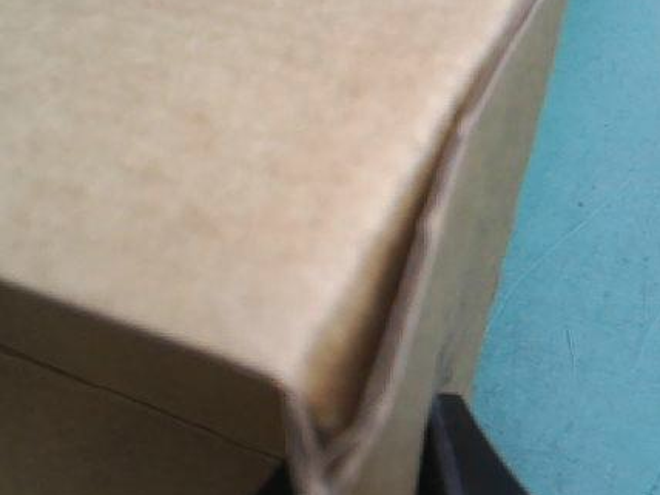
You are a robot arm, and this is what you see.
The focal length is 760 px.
Which object lies further away from the lens, the point at column 449, row 455 or the point at column 657, row 84?
Ranking the point at column 449, row 455 and the point at column 657, row 84 by depth, the farther comes out as the point at column 657, row 84.

What's the z-distance of the point at column 558, row 418 from the camera in centimeters?
The distance from the camera to the point at column 558, row 418 is 24 centimetres.

How far away from the viewer does the point at column 562, row 216 sit in centimeters?
The camera is separated from the point at column 562, row 216 by 28 centimetres.

Estimate the distance between the camera and the point at column 480, row 486. Use centimeters.
Seen from the camera, the point at column 480, row 486 lies at a depth of 9 centimetres.

How far off is the point at column 574, row 218 from whoever took this picture in centimeters?
As far as I can tell, the point at column 574, row 218 is 28 centimetres from the camera.

